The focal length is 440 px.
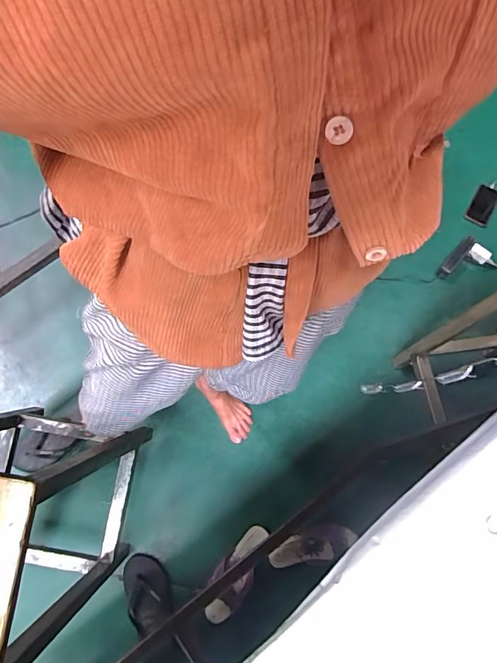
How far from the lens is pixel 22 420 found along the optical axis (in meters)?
0.958

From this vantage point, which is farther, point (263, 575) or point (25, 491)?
point (263, 575)

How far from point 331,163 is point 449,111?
7.7 cm

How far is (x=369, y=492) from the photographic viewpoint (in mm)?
1055

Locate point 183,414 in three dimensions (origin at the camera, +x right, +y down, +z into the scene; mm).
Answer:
(-175, 224, 1181)

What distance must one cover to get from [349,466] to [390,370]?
31.1 centimetres

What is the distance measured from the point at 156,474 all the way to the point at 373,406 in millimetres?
598

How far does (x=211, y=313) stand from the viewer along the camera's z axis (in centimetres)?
36.0

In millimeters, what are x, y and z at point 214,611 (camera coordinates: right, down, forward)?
(-77, 642, 1002)

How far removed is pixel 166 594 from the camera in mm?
1021

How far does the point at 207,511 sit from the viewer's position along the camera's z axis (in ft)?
3.622

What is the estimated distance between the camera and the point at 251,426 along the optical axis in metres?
1.180

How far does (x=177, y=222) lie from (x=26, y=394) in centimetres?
107.0

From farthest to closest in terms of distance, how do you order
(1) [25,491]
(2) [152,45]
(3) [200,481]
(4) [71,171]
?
(3) [200,481] → (1) [25,491] → (4) [71,171] → (2) [152,45]

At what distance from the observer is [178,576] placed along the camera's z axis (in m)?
1.043

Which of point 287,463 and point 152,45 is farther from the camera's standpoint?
point 287,463

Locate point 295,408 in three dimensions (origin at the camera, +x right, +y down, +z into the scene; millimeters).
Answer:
(130, 215, 1209)

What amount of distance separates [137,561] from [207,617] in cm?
20.5

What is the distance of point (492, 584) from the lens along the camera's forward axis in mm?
375

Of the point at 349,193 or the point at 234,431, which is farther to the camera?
the point at 234,431

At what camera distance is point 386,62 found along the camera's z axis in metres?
0.167

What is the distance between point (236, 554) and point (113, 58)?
1.101m

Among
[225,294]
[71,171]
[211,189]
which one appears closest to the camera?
[211,189]
